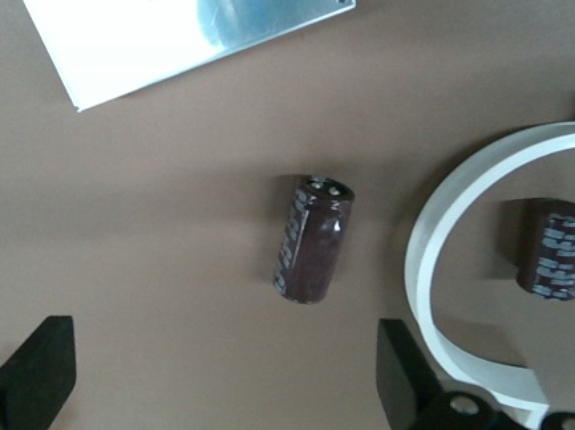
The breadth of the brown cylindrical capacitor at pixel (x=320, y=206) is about 28 mm.
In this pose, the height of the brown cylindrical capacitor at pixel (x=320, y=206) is 27 mm.
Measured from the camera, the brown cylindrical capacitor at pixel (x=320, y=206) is 253 mm away.
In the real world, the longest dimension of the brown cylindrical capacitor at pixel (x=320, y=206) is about 66 mm.
